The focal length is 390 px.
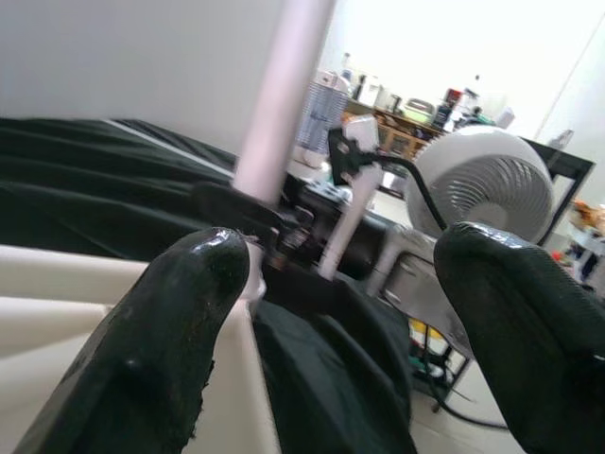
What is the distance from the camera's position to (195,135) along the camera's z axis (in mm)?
997

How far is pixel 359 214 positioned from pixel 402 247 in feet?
0.126

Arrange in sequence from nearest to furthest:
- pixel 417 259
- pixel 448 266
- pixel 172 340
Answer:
1. pixel 172 340
2. pixel 448 266
3. pixel 417 259

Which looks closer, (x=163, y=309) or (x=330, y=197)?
(x=163, y=309)

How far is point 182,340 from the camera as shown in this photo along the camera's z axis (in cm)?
6.4

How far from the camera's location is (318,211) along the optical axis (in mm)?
292

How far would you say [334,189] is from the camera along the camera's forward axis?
296mm

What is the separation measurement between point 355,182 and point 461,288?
0.189m

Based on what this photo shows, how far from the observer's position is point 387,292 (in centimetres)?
27.2

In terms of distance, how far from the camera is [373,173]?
26.7cm

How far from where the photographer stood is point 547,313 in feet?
0.206

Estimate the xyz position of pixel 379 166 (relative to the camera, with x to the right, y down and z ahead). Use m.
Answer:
(0.055, -0.042, 0.268)

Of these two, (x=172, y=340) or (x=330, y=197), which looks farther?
(x=330, y=197)

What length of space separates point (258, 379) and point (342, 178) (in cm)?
16.1

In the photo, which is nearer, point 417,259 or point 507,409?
point 507,409

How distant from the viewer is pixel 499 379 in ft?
0.246

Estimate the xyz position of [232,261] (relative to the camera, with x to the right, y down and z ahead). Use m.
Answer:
(-0.016, 0.008, 0.087)

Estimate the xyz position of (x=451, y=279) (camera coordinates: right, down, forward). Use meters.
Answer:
(0.036, 0.013, 0.091)

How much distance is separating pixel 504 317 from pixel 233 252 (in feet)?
0.193

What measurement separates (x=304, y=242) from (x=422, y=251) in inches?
3.63

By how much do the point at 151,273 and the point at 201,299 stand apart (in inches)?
0.41

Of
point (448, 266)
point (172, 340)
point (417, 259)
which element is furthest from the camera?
point (417, 259)

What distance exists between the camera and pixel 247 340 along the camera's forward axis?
0.967ft
